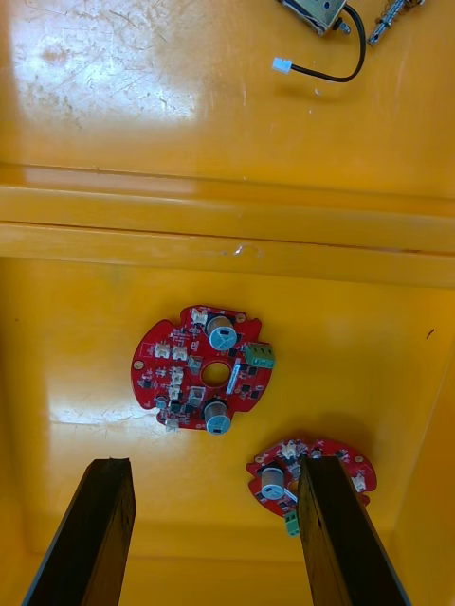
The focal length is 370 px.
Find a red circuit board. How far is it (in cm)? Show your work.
Position in the image: (151, 380)
Edge pixels: (132, 380), (244, 358)
Size in the image = √((244 − 132)² + (380 − 358)²) = 114 px
Physical size ≈ 7.3 cm
Distance = focal length × physical size ÷ size in the image = 370 × 7.3 ÷ 114 = 23.7 cm
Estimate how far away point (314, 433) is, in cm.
26.8
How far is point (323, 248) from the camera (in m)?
0.160
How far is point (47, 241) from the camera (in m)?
0.159
